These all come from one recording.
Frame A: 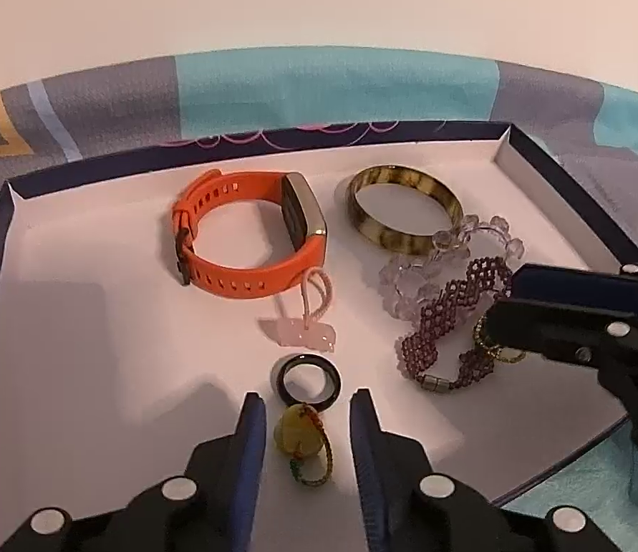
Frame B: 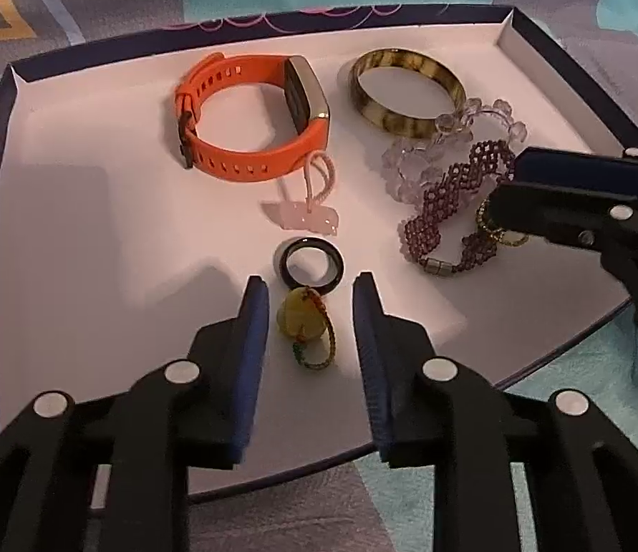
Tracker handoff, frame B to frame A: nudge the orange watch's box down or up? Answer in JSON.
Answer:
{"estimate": "down"}
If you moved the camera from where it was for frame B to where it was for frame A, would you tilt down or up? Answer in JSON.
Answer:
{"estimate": "up"}
